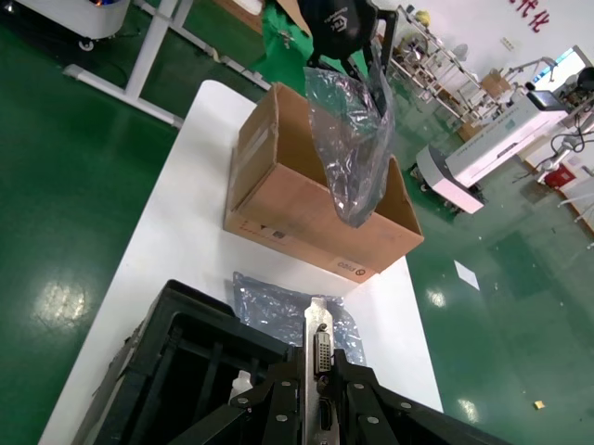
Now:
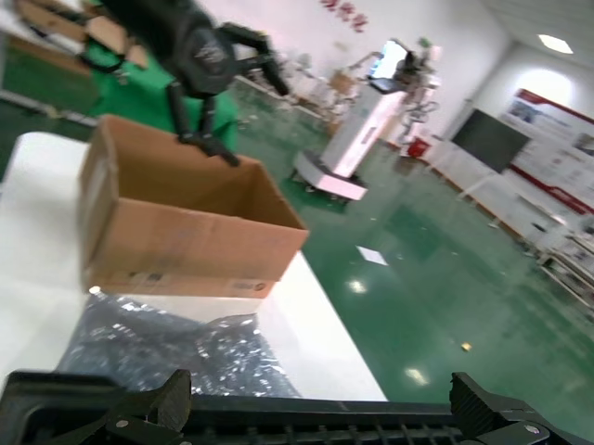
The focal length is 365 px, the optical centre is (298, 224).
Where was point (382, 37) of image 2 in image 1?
[561, 42]
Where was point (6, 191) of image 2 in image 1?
[183, 127]
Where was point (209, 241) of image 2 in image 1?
[333, 220]
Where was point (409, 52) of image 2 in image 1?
[590, 68]
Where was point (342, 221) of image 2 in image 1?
[445, 229]
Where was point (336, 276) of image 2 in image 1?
[422, 283]
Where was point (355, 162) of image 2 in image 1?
[480, 174]
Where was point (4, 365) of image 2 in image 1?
[163, 266]
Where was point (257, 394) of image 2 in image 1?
hidden
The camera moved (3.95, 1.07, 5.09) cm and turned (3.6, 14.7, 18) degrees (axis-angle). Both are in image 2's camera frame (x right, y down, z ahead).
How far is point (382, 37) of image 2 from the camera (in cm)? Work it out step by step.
In image 1: (561, 42)
Lens distortion: small
Corrected for the turn = (561, 42) rotated by (-3.6, -14.7, -18) degrees = (382, 40)
Parallax in y = 40 − 37 = 3 px, too small to triangulate
Depth ≈ 719.7 cm
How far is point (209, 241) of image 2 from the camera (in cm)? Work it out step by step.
In image 1: (333, 220)
Lens distortion: small
Corrected for the turn = (333, 220) rotated by (-3.6, -14.7, -18) degrees = (241, 247)
Parallax in x = 241 − 209 = 32 px
Pixels from centre = 241 − 298 = -57 px
Depth = (focal length × move right − pixels from centre × move ahead) ÷ parallax = (365 × 3.95 − (-57) × 5.09) ÷ 32 = (1441.75 − (-290.13)) ÷ 32 = 1731.88 ÷ 32 = 54.1 cm
